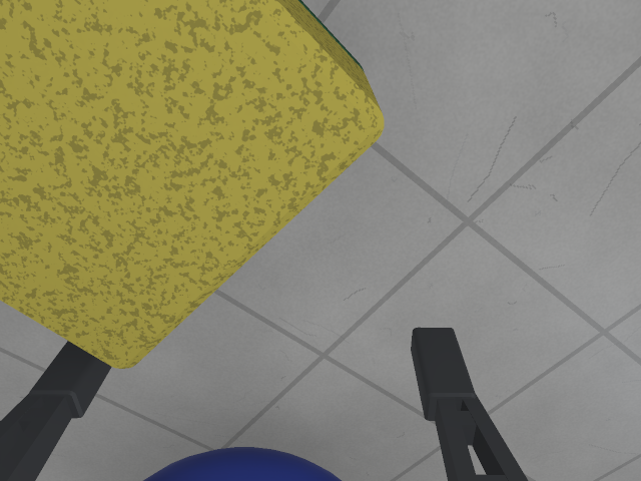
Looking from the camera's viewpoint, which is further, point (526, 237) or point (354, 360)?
point (354, 360)

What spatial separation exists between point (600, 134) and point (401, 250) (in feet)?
0.172

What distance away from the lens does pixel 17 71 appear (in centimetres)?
6.3

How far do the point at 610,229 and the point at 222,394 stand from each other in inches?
4.71

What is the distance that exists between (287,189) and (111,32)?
1.21 inches

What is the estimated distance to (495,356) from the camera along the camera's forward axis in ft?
0.463

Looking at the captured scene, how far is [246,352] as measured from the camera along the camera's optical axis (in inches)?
5.52

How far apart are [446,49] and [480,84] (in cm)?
1.1

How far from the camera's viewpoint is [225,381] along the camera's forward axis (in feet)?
0.479

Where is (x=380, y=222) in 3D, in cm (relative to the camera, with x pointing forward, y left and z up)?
(11.9, -1.5, 0.4)

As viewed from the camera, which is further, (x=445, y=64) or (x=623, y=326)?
(x=623, y=326)

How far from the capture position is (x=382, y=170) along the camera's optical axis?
0.367ft

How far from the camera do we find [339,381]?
0.479 ft

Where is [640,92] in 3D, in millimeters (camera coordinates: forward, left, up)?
(103, -70, 32)

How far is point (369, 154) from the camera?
0.110 m

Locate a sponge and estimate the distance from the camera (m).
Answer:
[160, 153], 0.068 m

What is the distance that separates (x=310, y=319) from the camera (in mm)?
134

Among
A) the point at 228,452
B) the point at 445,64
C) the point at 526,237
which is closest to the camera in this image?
the point at 445,64
